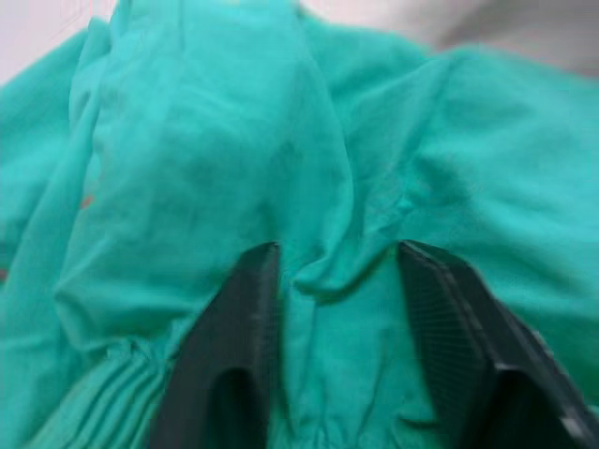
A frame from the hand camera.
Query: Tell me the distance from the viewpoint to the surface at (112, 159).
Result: Around 89 millimetres.
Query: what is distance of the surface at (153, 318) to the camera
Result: Around 86 millimetres.
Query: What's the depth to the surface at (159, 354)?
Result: I'd say 84 millimetres.
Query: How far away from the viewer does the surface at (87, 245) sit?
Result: 86 millimetres or so.
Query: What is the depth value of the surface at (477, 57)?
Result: About 101 millimetres from the camera.
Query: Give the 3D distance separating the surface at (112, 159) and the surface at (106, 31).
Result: ~66 millimetres
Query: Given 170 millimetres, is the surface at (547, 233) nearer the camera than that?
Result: yes
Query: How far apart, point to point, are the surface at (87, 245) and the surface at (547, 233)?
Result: Best guess: 105 millimetres.
